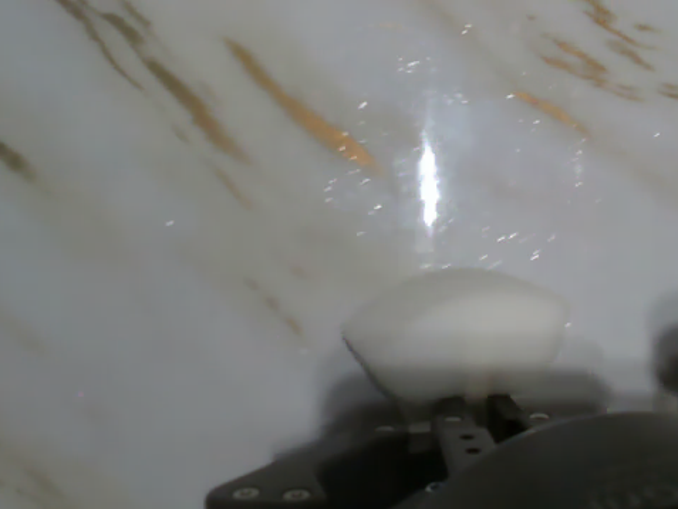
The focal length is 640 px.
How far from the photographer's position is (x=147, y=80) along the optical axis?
0.769ft

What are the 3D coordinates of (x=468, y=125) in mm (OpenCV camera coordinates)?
(45, -45, 224)

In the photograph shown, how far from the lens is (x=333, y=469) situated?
0.118m

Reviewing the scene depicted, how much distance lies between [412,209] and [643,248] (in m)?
0.080

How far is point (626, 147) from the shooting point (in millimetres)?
219

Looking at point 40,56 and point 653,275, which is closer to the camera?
point 653,275

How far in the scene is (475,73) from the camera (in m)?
0.224

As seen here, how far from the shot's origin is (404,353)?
203 millimetres

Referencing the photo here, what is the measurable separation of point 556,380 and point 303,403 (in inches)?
3.39

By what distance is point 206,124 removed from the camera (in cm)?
23.2

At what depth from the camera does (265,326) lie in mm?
227

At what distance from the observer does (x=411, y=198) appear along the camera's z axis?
224mm

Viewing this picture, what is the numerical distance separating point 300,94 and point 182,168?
0.050 metres

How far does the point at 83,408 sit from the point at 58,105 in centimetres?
10.8

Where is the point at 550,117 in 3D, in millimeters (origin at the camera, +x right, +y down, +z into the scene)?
(74, -48, 221)

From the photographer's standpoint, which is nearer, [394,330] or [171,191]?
[394,330]

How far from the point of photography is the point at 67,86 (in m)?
0.237

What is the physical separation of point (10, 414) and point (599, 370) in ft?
0.675

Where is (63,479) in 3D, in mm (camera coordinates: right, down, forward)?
(-96, 79, 230)

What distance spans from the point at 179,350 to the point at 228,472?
46 mm

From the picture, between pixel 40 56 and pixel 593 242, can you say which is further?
pixel 40 56
